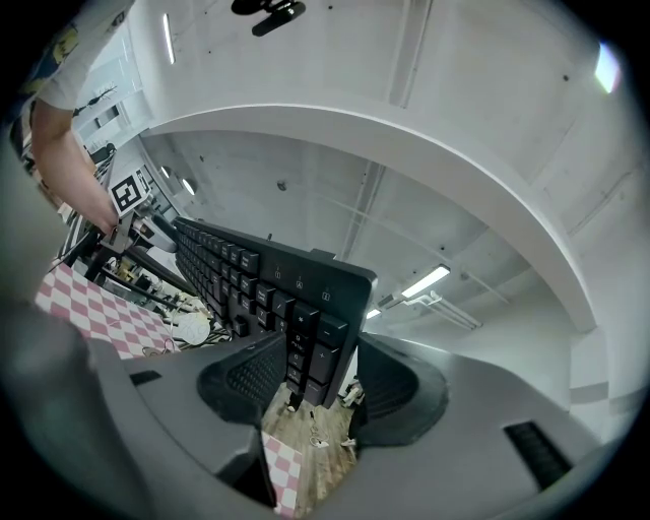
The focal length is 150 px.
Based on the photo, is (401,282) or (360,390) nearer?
(401,282)

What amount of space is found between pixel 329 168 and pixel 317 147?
1.393 ft

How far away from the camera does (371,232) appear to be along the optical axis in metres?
3.020

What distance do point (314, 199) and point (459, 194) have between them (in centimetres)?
303.4

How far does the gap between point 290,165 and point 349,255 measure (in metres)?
2.608

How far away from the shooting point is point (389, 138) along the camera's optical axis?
0.628 metres

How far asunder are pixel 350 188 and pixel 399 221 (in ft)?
3.495

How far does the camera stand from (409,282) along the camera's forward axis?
3.417 m

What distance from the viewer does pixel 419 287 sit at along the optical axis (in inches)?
95.80

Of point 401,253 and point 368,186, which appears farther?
point 401,253

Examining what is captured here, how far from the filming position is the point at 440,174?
2.015 ft

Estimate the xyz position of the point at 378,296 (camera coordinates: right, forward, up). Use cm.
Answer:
(181.6, 483.0, -125.2)

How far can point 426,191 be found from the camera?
1822mm

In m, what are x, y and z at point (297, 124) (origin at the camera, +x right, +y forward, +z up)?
(-0.168, 0.802, 0.864)

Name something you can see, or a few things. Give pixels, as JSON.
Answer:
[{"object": "keyboard", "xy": [255, 279]}]

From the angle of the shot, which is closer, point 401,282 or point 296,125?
point 296,125

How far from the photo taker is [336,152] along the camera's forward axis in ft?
7.498

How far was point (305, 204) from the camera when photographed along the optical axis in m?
3.662
